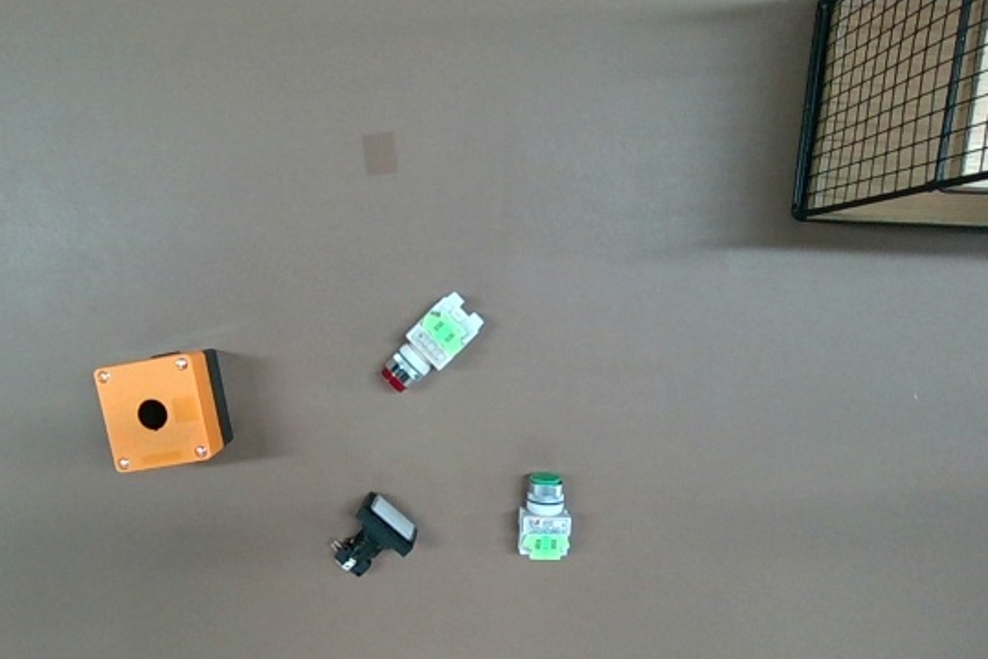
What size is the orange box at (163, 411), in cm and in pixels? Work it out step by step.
Physical span: about 8.6 cm
Endpoints: (105, 423), (224, 399)
Span in pixels = sqrt((224 - 105)^2 + (423 - 399)^2) = 121 px
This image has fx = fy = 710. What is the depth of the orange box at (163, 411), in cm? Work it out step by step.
Distance from the camera = focal length * physical span / span in pixels = 710 * 8.6 / 121 = 50.5 cm
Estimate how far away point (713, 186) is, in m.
0.529
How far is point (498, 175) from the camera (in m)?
0.531
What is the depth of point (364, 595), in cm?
59.2
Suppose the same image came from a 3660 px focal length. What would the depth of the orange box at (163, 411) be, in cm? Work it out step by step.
Distance from the camera = focal length * physical span / span in pixels = 3660 * 8.6 / 121 = 260.1 cm
